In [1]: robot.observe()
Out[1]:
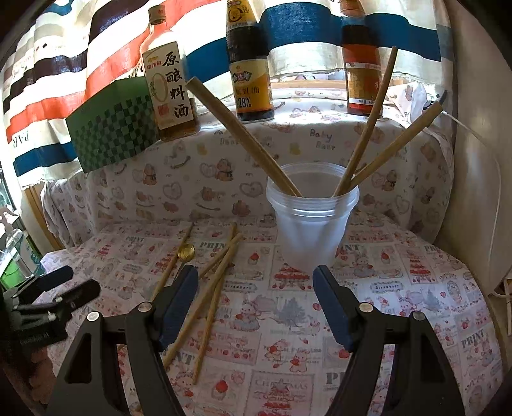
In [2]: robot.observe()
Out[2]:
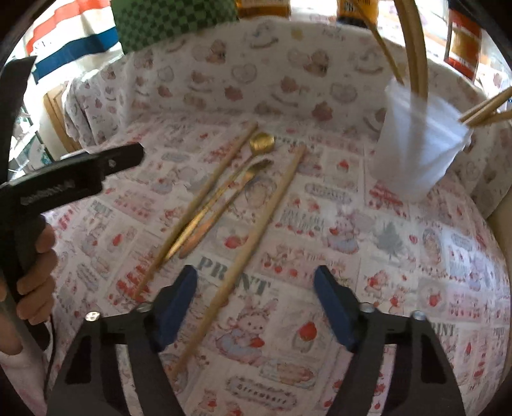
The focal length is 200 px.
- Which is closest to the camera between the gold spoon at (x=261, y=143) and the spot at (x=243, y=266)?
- The spot at (x=243, y=266).
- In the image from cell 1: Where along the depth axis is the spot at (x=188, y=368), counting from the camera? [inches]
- Roughly 5.3 inches.
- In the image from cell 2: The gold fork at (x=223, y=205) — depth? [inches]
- Roughly 6.5 inches.
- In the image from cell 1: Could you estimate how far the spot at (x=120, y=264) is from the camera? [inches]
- Roughly 10.4 inches.
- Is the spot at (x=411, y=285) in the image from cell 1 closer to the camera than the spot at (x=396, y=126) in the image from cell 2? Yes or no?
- No.
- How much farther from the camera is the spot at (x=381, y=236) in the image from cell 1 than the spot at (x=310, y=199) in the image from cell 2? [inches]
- 3.2 inches.
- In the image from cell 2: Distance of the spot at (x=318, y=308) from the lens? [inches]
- Roughly 4.4 inches.
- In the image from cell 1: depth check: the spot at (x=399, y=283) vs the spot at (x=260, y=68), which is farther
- The spot at (x=260, y=68).
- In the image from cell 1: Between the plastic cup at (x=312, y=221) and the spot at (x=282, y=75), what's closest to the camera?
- The plastic cup at (x=312, y=221).
